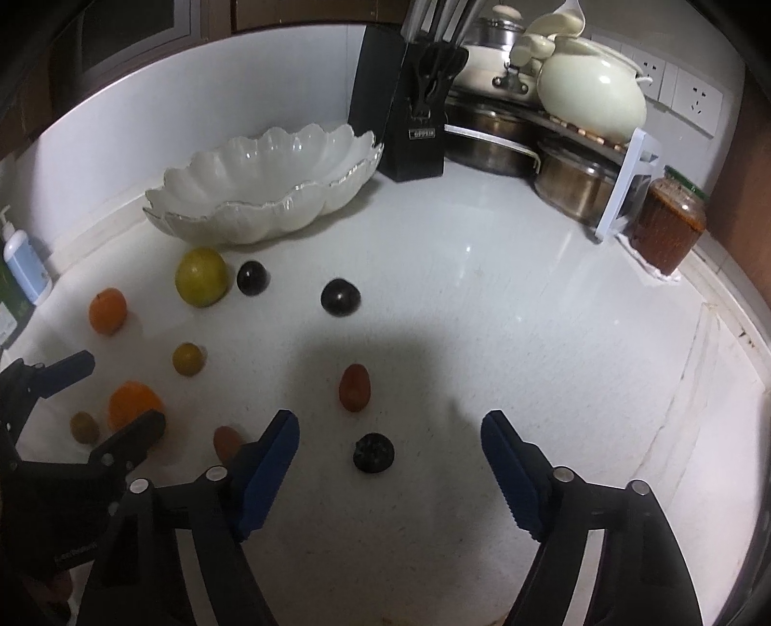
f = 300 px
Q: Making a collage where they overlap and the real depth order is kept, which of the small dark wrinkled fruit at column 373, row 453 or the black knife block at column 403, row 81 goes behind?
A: The black knife block
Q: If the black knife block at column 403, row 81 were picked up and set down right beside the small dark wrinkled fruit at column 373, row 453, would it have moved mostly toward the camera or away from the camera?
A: Toward the camera
